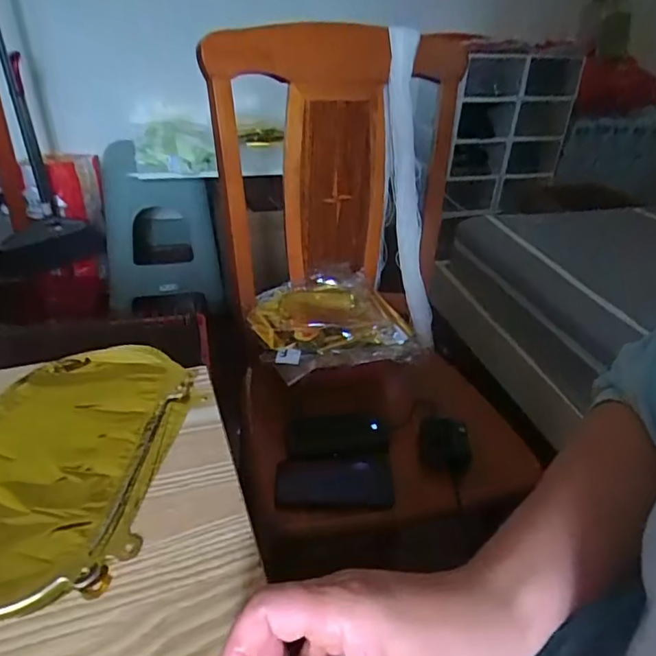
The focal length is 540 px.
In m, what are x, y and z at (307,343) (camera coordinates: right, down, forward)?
(-0.033, 0.025, 0.878)

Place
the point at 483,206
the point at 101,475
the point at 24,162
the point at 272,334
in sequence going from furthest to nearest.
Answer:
1. the point at 483,206
2. the point at 24,162
3. the point at 272,334
4. the point at 101,475

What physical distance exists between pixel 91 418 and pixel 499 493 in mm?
612

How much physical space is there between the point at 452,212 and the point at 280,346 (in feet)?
5.35

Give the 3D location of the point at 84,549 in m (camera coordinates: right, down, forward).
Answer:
(-0.141, 0.128, 0.314)

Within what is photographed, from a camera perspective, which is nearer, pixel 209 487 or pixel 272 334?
pixel 209 487

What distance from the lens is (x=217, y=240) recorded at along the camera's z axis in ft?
6.24

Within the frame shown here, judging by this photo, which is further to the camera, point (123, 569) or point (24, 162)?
point (24, 162)

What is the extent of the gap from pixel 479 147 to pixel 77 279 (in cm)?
170.3

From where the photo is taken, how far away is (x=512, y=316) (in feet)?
5.85

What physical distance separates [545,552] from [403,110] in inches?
37.18

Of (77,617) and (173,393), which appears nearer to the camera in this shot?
(77,617)

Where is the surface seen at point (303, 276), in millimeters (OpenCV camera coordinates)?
(-48, -101, 1061)

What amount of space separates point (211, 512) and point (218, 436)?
66 mm

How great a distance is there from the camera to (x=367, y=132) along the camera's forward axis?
3.446ft

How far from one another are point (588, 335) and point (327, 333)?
1214 mm

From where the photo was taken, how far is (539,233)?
1.78m

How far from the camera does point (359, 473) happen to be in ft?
2.64

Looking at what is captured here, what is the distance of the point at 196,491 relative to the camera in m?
0.36

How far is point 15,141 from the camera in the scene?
66.09 inches

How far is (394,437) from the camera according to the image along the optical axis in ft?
2.79

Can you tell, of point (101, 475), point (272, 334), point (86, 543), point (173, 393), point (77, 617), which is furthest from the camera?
point (272, 334)

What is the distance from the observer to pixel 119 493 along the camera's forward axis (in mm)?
347
